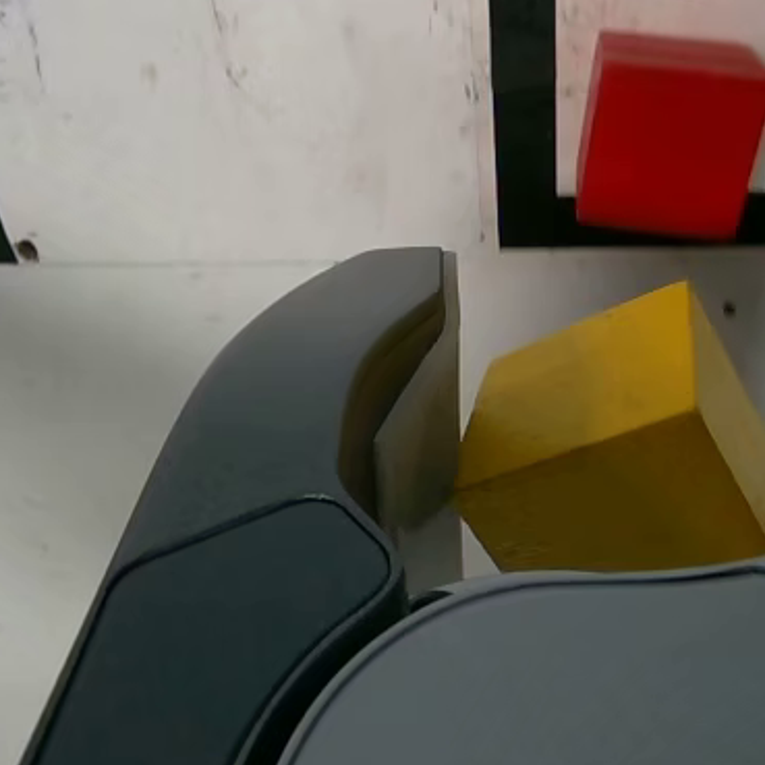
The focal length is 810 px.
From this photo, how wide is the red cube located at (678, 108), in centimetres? I'd say 4.2 cm.
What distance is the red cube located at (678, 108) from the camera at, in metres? Depth: 0.195 m.
